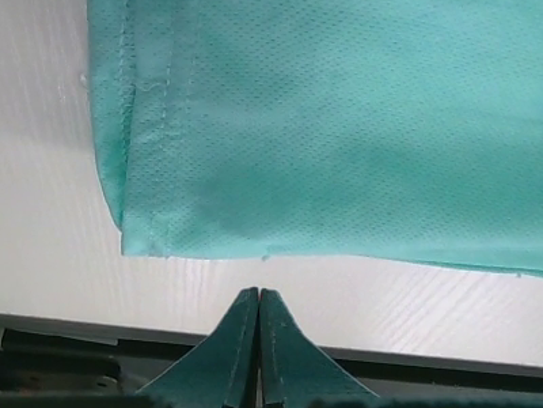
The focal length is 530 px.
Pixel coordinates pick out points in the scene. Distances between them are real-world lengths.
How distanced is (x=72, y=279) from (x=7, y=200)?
56 mm

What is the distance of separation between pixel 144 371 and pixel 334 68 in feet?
0.805

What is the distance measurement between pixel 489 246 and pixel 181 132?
0.374 feet

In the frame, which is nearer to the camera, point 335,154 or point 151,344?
point 335,154

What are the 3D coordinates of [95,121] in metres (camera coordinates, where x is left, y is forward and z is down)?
(0.049, 0.149, -0.023)

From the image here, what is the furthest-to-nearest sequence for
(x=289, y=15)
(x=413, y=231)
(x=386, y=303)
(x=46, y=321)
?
(x=46, y=321) > (x=386, y=303) > (x=413, y=231) > (x=289, y=15)

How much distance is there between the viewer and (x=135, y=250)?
174mm

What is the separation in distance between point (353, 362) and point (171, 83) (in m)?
0.219

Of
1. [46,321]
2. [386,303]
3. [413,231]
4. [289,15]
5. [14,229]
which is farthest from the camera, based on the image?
[46,321]

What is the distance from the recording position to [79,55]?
0.136 m

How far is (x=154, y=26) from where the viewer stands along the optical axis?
0.403 ft

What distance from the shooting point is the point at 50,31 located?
0.131 metres

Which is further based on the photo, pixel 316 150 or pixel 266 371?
pixel 316 150

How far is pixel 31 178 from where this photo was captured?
175 millimetres

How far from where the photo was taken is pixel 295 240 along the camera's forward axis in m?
0.173

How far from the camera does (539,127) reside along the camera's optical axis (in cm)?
14.4

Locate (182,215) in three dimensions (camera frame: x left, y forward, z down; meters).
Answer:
(0.027, 0.164, 0.004)

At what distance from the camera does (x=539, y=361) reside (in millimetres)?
297

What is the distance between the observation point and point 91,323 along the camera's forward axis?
0.876 ft

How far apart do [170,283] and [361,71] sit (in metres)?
0.136

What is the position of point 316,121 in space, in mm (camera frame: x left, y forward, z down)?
(-12, 145, -22)

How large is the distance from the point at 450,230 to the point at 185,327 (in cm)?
14.8

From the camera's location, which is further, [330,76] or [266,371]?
[330,76]
